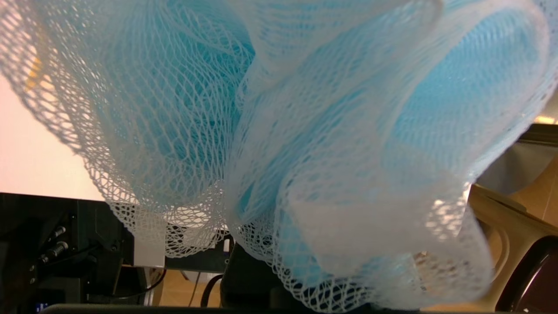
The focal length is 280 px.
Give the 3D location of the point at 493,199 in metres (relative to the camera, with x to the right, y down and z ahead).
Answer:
(0.770, 0.148, 1.018)

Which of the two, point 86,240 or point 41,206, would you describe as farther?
point 86,240

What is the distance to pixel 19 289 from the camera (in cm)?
37.6

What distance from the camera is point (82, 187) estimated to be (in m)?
0.346

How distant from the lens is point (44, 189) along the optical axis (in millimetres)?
343

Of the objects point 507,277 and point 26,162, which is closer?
point 26,162

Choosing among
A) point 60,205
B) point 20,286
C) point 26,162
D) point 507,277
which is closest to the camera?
point 26,162

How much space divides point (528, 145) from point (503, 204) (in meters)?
0.375

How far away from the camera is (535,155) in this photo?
1169 mm

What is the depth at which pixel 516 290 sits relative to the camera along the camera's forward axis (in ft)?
2.547

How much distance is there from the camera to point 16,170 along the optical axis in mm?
336

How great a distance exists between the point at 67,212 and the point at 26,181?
130 mm

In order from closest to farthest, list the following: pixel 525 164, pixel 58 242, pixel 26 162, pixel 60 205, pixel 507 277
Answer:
pixel 26 162, pixel 60 205, pixel 58 242, pixel 507 277, pixel 525 164

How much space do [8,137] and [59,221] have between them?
162 millimetres

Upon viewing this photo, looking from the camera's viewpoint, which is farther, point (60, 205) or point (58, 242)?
point (58, 242)

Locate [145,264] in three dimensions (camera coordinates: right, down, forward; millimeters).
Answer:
(-228, 177, 471)

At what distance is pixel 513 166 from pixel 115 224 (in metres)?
1.451

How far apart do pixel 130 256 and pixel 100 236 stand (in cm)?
6.0

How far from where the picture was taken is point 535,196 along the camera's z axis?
1.191 m

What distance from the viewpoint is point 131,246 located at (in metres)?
0.479

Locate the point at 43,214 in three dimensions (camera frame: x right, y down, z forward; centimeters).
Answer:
(-34.4, 8.1, 40.5)

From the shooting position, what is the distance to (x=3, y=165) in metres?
0.333

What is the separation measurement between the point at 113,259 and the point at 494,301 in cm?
99.4
